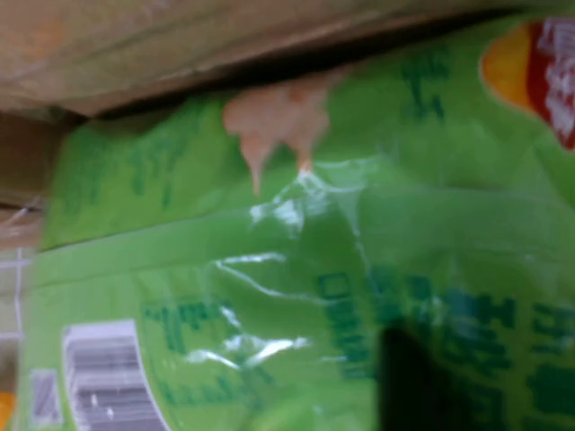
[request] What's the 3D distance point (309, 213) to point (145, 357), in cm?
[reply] Estimated: 5.9 cm.
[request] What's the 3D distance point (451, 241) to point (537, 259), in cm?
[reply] Estimated: 1.6 cm.
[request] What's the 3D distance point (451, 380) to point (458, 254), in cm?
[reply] Estimated: 2.5 cm.
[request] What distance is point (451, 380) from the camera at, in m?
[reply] The depth is 0.095 m.
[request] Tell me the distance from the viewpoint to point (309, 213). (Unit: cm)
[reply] Roughly 12.2 cm from the viewpoint.
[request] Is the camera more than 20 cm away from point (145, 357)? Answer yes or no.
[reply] no
